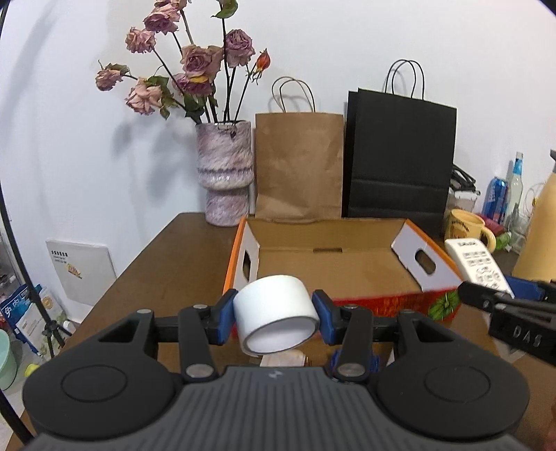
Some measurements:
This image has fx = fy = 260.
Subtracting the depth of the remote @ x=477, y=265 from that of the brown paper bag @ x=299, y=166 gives 40.4 centimeters.
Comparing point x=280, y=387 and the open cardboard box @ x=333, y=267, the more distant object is the open cardboard box @ x=333, y=267.
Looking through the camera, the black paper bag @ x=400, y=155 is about 50.8 centimeters away.
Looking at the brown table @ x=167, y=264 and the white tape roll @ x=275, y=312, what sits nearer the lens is the white tape roll.
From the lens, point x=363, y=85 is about 54.2 centimeters away.
